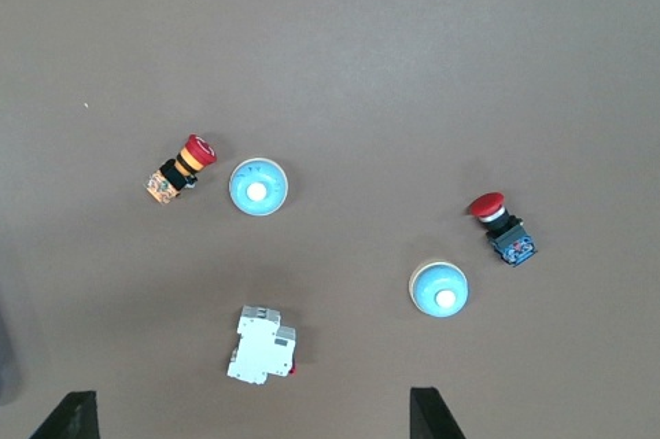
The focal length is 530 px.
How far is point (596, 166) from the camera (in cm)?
58.0
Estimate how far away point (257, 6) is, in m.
0.559
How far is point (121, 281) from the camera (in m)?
0.614
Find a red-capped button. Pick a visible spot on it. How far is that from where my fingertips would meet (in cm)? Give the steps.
Where the fingertips would meet: pixel (253, 399), depth ~ 16.4 cm
Red-capped button: pixel (487, 203), depth ~ 56.2 cm
Ahead = object depth - fingertip depth = 56.2 - 16.4 = 39.8 cm
Right of the fingertips ~ 22.2 cm
Down from the fingertips ~ -6.3 cm
Total distance = sqrt(ahead**2 + right**2 + down**2) = sqrt(39.8**2 + 22.2**2 + (-6.3)**2) = 46.0 cm
